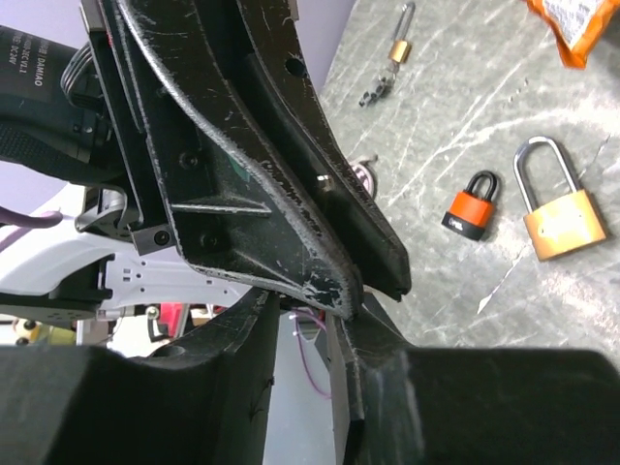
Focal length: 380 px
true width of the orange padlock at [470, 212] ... 1.6 inches
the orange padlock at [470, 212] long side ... 2.9 inches
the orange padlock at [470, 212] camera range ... 15.7 inches
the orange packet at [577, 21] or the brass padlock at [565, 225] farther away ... the brass padlock
